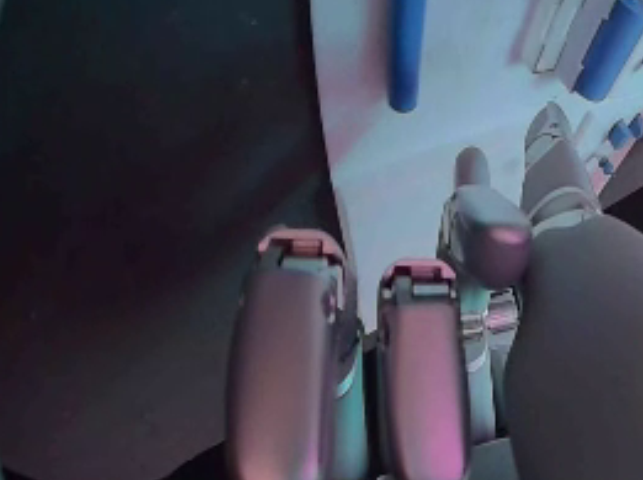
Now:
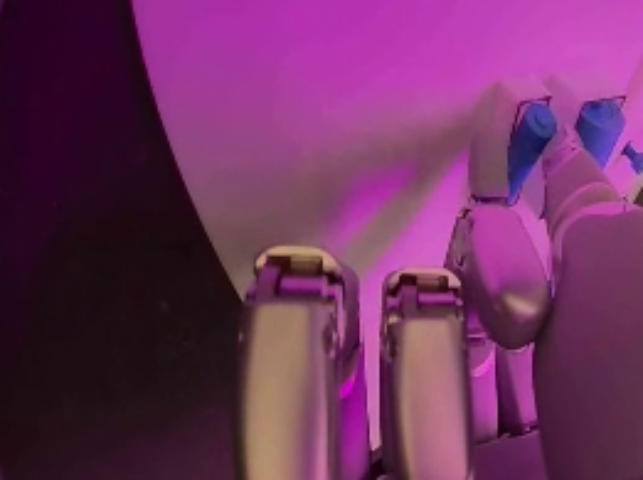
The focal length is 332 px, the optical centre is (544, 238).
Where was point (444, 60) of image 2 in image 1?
out of view
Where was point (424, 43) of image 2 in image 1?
out of view
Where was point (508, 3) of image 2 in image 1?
out of view
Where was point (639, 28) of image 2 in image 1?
out of view
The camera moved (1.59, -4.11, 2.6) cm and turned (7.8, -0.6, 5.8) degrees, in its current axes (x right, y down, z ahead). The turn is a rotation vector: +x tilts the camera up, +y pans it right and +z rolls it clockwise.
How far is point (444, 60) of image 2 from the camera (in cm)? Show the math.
In image 1: out of view, so can't triangulate
Depth ≈ 10.5 cm
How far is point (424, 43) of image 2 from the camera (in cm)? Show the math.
In image 1: out of view, so can't triangulate
Depth ≈ 9.5 cm
